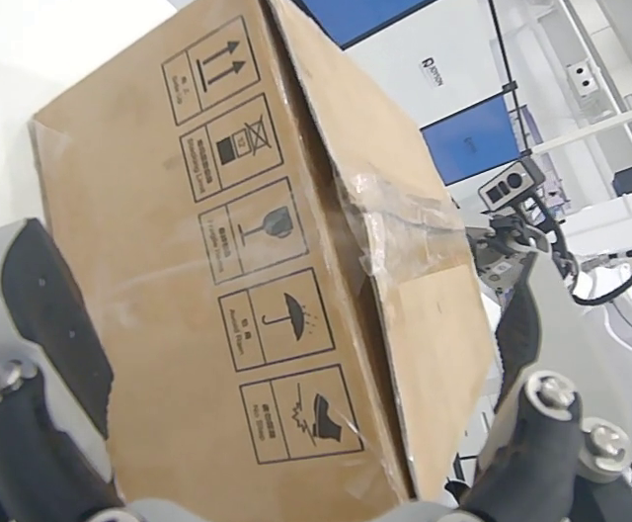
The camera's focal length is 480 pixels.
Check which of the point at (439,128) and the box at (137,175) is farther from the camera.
the point at (439,128)

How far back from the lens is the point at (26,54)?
10.6 in

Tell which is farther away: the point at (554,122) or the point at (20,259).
the point at (554,122)

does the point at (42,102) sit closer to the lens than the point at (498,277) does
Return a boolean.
true

